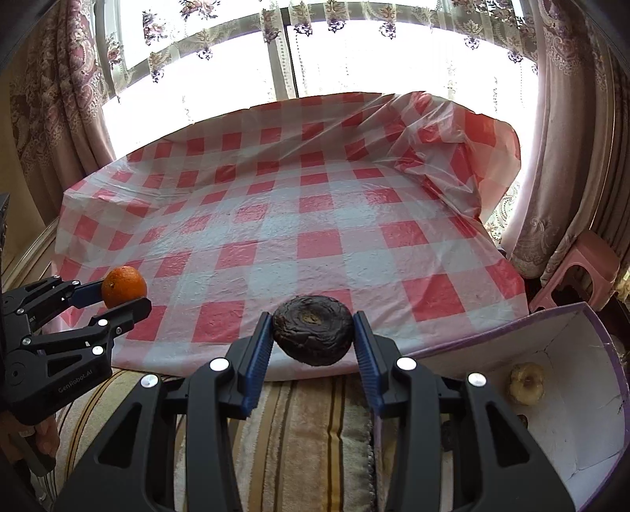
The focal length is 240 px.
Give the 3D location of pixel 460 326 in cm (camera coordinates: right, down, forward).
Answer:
(13.9, 6.3, 19.4)

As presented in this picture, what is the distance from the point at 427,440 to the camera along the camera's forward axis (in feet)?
0.14

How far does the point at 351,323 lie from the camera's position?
115 millimetres

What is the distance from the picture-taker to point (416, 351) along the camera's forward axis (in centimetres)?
18.2

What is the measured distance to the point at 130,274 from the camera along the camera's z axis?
0.481 ft

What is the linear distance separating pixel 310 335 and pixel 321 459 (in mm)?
114

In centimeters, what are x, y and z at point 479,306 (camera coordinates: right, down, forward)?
(17.0, 4.9, 20.5)

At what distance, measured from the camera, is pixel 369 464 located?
0.447ft

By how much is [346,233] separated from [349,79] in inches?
22.13

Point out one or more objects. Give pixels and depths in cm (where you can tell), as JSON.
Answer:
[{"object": "pink stool", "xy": [596, 255]}, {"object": "dark wrinkled fruit", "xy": [313, 330], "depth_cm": 10.9}, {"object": "striped rug", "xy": [307, 433], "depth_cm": 15.0}, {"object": "purple-rimmed white box", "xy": [571, 414]}, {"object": "pale dried fruit", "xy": [526, 383]}]

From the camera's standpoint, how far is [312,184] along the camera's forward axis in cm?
47.1

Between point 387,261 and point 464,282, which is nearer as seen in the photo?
point 464,282

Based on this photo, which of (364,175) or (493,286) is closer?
(493,286)

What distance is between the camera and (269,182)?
1.675 feet

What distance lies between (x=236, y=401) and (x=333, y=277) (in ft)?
0.69

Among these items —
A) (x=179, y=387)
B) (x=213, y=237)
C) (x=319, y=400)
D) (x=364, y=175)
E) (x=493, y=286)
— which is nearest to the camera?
(x=179, y=387)

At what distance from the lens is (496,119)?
0.26 m

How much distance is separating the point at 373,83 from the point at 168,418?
0.82m
